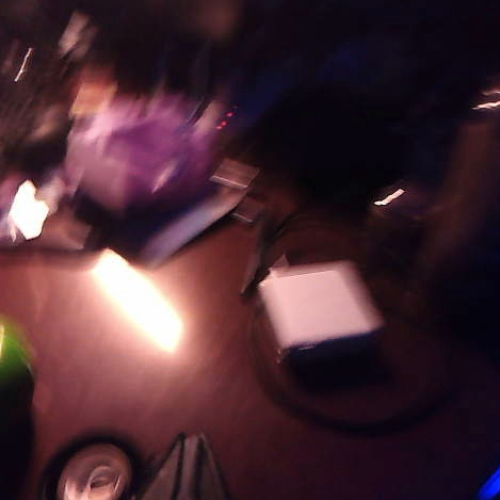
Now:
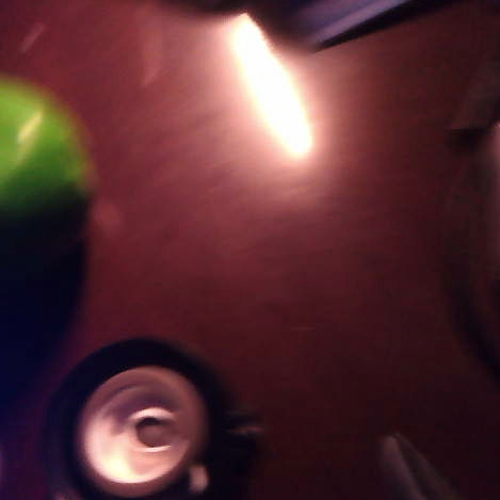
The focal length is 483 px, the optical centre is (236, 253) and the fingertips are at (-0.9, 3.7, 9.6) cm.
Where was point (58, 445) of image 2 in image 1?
out of view
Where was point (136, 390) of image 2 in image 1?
[87, 460]
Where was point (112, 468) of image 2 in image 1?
out of view
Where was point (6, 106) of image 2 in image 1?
out of view
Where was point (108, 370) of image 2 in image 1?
[68, 456]
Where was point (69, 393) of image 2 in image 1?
[48, 478]
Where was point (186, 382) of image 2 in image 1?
[113, 447]
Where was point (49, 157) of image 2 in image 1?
[14, 353]
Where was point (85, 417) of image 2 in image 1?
[61, 485]
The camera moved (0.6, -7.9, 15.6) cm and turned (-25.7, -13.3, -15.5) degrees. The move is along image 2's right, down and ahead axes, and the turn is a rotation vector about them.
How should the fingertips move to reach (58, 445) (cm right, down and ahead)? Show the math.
Match in image 1: out of view, so can't triangulate
Estimated depth ≈ 15.6 cm
Right of the camera = (x - centre x) × depth / focal length = (58 - 236) × 15.6 / 483 = -5.7 cm
Down from the camera = (y - centre y) × depth / focal length = (445 - 253) × 15.6 / 483 = 6.2 cm
Offset = (right, down, depth) - fingertips = (-5.7, 6.2, 15.6) - (-0.9, 3.7, 9.6) = (-4.8, 2.5, 6.0) cm
Would the fingertips close on that exact spot? no
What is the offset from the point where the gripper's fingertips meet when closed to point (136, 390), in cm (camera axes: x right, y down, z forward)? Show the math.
Match in image 1: (87, 460)
Lens distortion: small
Without the rotation = (87, 460) rotated by (25.7, 13.3, 15.5) degrees = (193, 203)
Parallax in y = 203 - 390 = -187 px
Pixels from centre = 203 - 253 = -50 px
Depth = (focal length × move down - pixels from centre × move ahead) / parallax = (483 × (-7.9) - (-50) × 15.6) / (-187) = (-3815.7 - (-780)) / (-187) = -3035.7 / (-187) = 16.2 cm
Right of the camera = (x - centre x) × depth / focal length = (136 - 236) × 16.2 / 483 = -3.4 cm
Down from the camera = (y - centre y) × depth / focal length = (390 - 253) × 16.2 / 483 = 4.6 cm
Offset = (right, down, depth) - fingertips = (-3.4, 4.6, 16.2) - (-0.9, 3.7, 9.6) = (-2.5, 0.9, 6.6) cm
Would the fingertips close on that exact spot? no
